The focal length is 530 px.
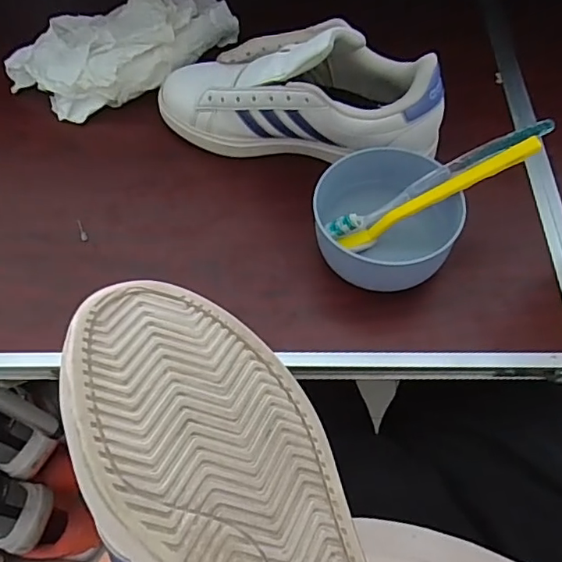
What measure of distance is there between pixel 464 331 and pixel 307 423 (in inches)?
7.81

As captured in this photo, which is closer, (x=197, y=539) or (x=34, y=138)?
(x=197, y=539)

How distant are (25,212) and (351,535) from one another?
0.376m

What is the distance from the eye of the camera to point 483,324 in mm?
397

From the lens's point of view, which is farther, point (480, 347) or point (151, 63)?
point (151, 63)

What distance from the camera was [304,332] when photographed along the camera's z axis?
39.8 cm

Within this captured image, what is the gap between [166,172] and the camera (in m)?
0.485

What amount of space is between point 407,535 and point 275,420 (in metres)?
0.171

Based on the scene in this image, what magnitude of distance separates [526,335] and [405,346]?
0.303 ft

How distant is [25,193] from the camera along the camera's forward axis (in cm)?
46.1

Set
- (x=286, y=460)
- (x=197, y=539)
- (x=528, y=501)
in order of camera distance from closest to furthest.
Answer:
(x=197, y=539) → (x=286, y=460) → (x=528, y=501)

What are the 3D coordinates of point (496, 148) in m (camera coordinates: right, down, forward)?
(0.157, -0.096, 0.384)

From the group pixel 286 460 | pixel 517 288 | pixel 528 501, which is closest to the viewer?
pixel 286 460

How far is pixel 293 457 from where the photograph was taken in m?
0.230

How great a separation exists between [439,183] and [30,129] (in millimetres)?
378

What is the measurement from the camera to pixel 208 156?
1.610 feet

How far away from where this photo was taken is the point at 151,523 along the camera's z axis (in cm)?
19.5

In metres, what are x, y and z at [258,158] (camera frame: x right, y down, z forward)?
(-0.020, -0.112, 0.485)

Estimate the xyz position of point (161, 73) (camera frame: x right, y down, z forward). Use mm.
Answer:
(-116, -202, 514)

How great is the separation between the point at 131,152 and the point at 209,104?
9.2 centimetres

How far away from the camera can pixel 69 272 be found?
43.0cm

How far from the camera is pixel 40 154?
0.484 m

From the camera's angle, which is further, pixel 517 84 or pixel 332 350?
pixel 517 84
